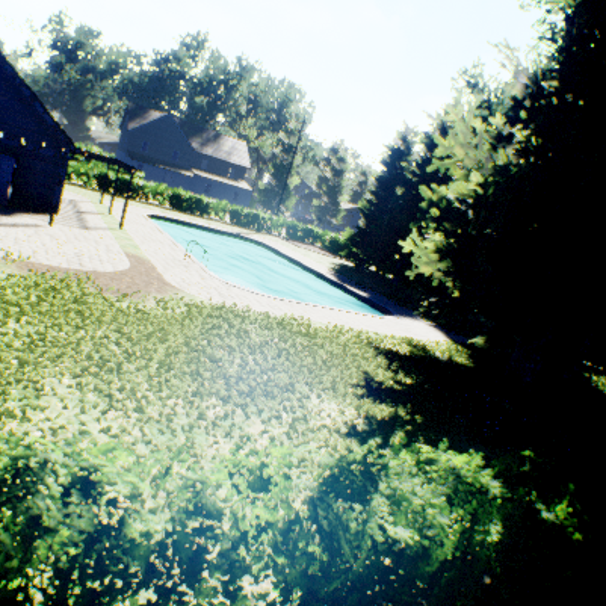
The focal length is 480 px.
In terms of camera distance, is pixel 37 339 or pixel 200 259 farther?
pixel 200 259

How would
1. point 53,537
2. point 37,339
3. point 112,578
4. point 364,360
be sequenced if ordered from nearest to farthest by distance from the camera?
1. point 112,578
2. point 53,537
3. point 37,339
4. point 364,360

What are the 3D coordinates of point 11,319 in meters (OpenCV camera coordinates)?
(-6.06, 0.34, 9.65)

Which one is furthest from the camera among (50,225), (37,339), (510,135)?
(50,225)

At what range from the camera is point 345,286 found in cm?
2874

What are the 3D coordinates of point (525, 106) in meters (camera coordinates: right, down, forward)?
(7.28, -6.51, 16.34)

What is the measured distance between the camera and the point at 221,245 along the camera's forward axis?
3887 centimetres

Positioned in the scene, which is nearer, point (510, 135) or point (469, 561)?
point (469, 561)

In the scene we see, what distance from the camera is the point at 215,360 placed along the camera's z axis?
1088 centimetres

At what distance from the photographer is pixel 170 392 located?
341 inches

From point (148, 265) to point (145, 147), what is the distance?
63.7m

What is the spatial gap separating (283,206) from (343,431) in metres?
71.3

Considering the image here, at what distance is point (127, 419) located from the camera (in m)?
7.49

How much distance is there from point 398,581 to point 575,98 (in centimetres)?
1639

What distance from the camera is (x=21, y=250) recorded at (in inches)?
588

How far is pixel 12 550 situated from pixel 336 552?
7.46 ft

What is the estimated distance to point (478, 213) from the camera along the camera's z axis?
14562 mm

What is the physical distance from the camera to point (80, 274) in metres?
14.3

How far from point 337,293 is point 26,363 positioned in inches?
882

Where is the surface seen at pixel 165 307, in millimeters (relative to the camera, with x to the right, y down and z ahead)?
(-3982, 116, 13702)

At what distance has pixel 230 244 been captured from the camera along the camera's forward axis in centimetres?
3920

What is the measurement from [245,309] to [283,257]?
19614 millimetres
